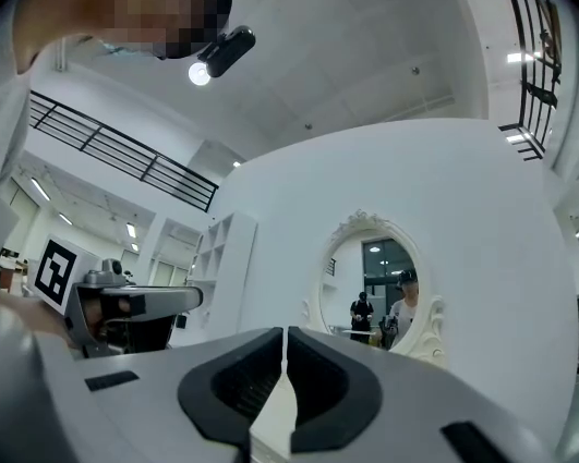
point (248, 184) distance from lens	2.1 m
point (214, 251) distance from lens	1.4 m
point (269, 107) distance from lens	3.1 m
point (240, 113) distance from lens	3.3 m
